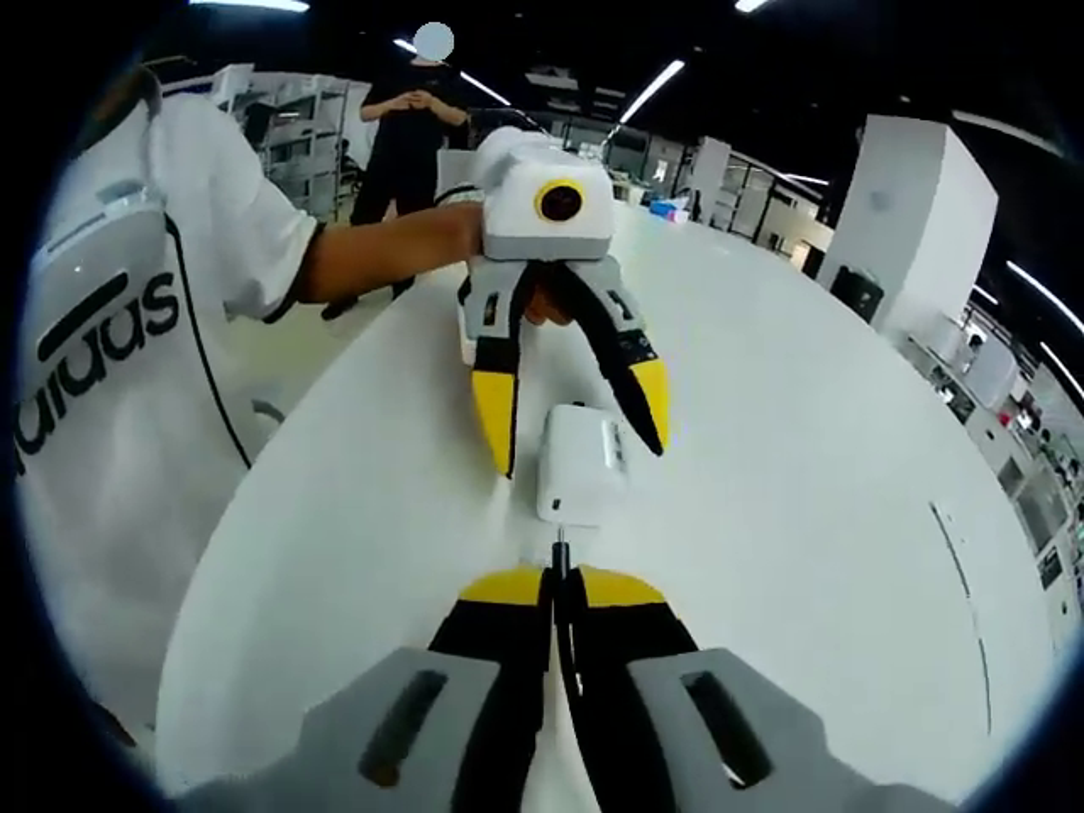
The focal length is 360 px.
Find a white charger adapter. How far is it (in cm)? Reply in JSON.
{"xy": [581, 458], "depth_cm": 14.7}
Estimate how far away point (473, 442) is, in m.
0.19
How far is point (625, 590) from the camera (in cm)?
9.3
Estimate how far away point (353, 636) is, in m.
0.10
